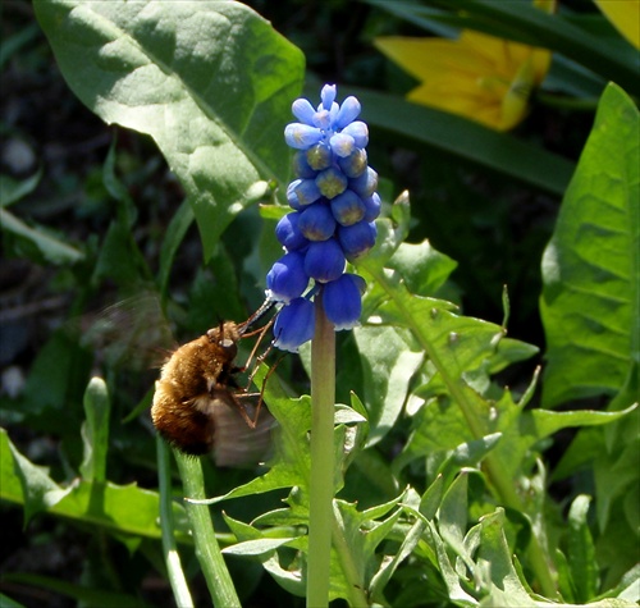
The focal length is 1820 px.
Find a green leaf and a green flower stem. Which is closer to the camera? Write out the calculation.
Green leaf: at (465, 140), depth: about 30.9 cm
Green flower stem: at (320, 461), depth: about 18.4 cm
Depths: 18.4 < 30.9
Answer: green flower stem
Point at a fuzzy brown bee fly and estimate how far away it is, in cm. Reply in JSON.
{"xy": [204, 388], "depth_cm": 21.0}
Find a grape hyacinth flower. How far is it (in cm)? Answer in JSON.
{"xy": [323, 218], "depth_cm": 18.1}
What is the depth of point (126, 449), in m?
0.285
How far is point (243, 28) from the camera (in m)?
0.250
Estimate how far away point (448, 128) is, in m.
0.309
